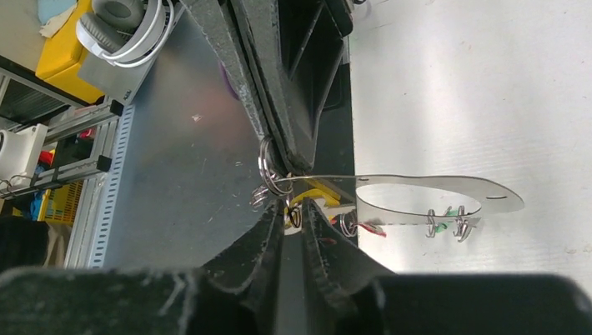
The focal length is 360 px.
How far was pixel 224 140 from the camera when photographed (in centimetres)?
55.8

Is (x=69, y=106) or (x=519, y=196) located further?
(x=69, y=106)

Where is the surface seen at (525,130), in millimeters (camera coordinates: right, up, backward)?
(224, 36, -349)

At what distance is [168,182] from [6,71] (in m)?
2.23

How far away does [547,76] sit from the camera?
0.35m

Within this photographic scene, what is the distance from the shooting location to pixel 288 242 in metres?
0.44

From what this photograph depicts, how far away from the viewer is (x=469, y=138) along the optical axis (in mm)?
373

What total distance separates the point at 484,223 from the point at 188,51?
591 millimetres

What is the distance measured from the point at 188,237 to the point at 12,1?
97.83 inches

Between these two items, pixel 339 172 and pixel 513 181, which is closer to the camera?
pixel 513 181

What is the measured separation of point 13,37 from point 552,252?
2.78 metres

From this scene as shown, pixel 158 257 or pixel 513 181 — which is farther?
pixel 158 257

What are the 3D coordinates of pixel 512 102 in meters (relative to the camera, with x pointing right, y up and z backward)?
(0.221, 0.067, -0.364)

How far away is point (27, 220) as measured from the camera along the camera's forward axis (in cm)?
89.7

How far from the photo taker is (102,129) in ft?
2.50

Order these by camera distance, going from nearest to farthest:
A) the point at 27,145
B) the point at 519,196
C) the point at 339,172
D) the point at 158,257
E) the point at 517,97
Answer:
the point at 519,196 < the point at 517,97 < the point at 339,172 < the point at 158,257 < the point at 27,145

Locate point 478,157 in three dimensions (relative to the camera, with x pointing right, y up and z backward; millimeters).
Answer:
(185, 11, -364)

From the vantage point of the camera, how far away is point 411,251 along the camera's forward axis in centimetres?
36.7

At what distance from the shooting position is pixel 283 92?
0.14 metres

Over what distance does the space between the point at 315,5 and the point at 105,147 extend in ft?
2.27

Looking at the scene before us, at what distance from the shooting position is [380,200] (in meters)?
0.40

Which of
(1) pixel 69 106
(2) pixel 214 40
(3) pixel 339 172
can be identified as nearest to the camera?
(2) pixel 214 40

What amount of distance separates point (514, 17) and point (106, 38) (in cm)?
70.8
